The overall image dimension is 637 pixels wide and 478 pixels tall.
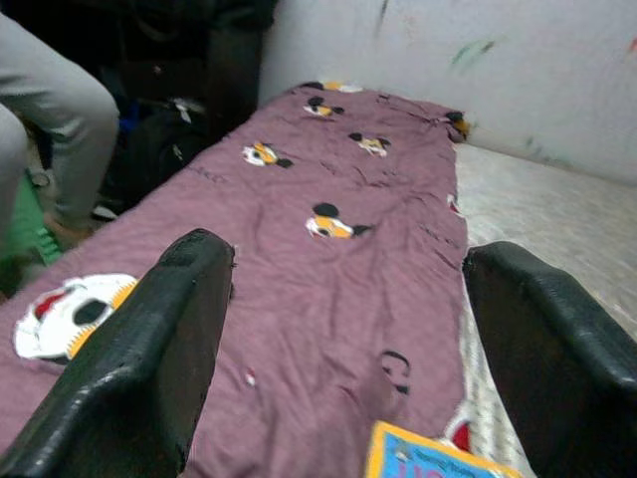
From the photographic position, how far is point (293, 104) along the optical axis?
126.7 cm

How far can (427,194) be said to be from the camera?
93.7 cm

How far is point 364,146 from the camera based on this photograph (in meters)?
1.11

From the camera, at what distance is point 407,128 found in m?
1.26

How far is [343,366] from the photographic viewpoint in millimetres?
446

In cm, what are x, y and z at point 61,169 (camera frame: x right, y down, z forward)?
(-57.8, -14.7, 90.3)

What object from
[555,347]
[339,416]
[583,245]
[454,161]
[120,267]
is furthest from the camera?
[454,161]

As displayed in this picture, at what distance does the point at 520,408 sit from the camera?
3.04 inches

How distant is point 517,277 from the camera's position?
7.8 centimetres

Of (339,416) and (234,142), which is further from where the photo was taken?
(234,142)

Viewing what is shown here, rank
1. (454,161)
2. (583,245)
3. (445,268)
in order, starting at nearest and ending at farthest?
(445,268) < (583,245) < (454,161)

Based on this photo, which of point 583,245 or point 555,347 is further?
point 583,245

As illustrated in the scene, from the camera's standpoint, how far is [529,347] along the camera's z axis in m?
0.07

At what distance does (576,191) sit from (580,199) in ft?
0.18

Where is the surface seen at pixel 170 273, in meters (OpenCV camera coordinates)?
(-0.027, 0.007, 0.074)

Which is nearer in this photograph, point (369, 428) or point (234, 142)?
point (369, 428)

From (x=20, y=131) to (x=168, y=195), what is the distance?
0.26 meters

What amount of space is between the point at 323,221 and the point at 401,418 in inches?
16.31

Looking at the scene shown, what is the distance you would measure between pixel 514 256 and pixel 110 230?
69.8 centimetres

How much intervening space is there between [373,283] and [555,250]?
0.48 m

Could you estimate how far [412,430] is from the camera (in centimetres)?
44.6

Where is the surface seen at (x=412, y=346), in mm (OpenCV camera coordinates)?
(126, 150, 547)

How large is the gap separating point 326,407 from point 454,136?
3.688ft
